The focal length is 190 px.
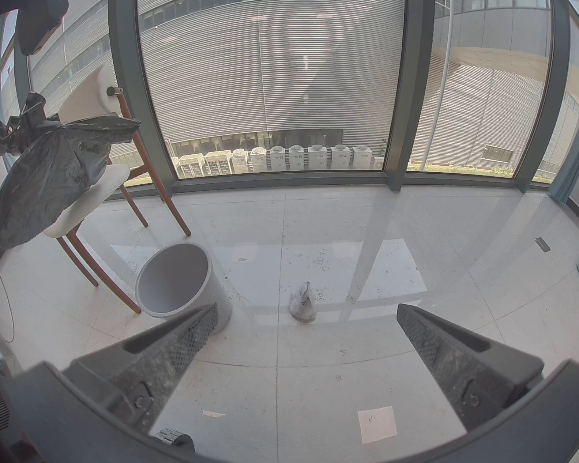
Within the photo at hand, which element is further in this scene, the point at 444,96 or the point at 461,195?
the point at 461,195

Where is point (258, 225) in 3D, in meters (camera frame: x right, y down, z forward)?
(-0.149, -0.030, 0.912)

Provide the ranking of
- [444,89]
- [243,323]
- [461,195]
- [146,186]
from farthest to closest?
[146,186] > [461,195] > [444,89] > [243,323]

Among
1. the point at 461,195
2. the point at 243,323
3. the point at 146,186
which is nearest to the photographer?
the point at 243,323

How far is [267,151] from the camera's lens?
106.7 centimetres

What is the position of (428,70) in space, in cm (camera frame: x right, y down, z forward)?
(63.5, -74.4, 55.2)

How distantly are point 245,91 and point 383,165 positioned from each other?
0.94 meters

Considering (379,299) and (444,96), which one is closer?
(379,299)

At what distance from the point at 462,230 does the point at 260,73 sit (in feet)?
4.40

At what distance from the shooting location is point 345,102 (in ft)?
2.80

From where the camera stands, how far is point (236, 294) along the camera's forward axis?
0.67 meters

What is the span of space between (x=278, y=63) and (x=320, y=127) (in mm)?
411

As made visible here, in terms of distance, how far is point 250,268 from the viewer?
2.438 feet

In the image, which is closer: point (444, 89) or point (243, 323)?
point (243, 323)

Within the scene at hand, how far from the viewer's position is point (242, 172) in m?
1.17

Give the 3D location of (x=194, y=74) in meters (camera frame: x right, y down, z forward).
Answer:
(-0.526, -0.809, 0.753)

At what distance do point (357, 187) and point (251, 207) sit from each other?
0.63 meters

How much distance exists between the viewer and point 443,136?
0.91m

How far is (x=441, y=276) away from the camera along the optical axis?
2.020ft

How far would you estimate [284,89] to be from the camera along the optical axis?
0.82m

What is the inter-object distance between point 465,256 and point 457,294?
0.23m

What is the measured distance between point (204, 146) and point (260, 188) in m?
0.44

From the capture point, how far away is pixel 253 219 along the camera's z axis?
94.4cm
